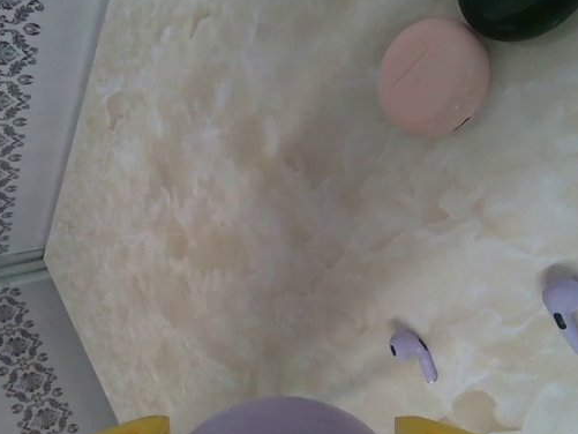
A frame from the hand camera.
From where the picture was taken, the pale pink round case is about 190 millimeters away.
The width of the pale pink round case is 47 millimeters.
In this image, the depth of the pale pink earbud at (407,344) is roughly 247 millimeters.
